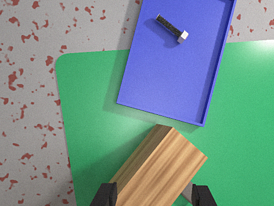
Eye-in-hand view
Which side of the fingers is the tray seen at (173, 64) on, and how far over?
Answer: Best guess: 19 mm to the right.
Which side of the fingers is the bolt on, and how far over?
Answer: Best guess: 18 mm to the right.
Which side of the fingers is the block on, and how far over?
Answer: Best guess: 4 mm to the left.
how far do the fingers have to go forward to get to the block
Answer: 39 mm forward.
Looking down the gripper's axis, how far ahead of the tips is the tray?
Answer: Approx. 136 mm.
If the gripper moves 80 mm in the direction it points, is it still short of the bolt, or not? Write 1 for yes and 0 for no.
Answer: 1
